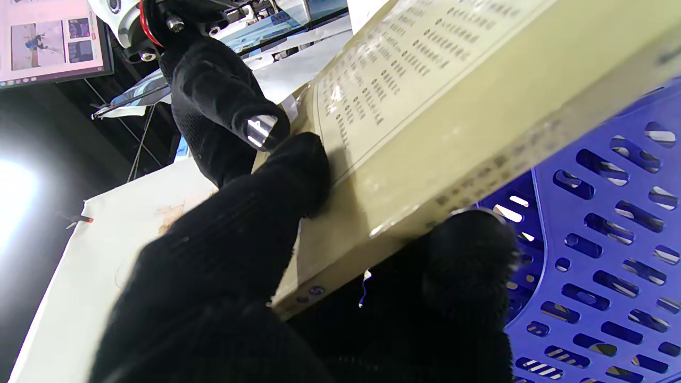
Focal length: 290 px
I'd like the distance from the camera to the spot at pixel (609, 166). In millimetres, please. about 194 millimetres
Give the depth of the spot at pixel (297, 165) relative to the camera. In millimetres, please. about 94 millimetres
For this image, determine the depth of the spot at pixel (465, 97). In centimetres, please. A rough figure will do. about 8 centimetres
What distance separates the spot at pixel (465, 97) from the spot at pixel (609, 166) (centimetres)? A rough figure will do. about 19 centimetres
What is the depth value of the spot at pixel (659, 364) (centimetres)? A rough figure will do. about 23 centimetres
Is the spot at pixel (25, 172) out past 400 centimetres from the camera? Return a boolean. false
